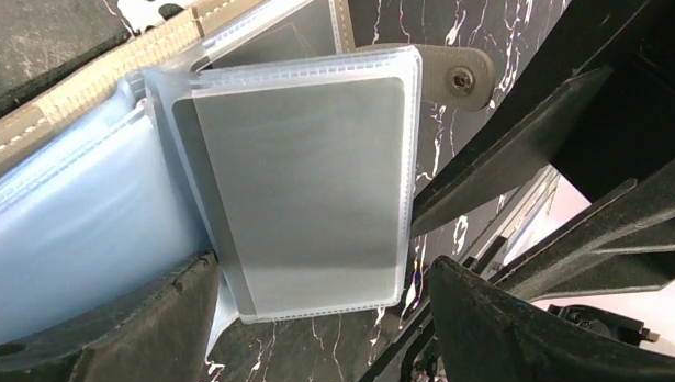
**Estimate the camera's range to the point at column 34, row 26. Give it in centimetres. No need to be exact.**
Estimated at 9 cm.

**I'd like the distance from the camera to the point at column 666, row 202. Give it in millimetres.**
That's 118 mm.

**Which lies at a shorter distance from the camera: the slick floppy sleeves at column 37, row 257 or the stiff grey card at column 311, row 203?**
Should be the slick floppy sleeves.

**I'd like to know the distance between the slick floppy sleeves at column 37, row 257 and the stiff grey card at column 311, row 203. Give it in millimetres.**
Just about 65 mm.

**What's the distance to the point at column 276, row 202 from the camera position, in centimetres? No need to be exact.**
Roughly 13 cm.

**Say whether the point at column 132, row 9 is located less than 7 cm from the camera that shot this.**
Nope

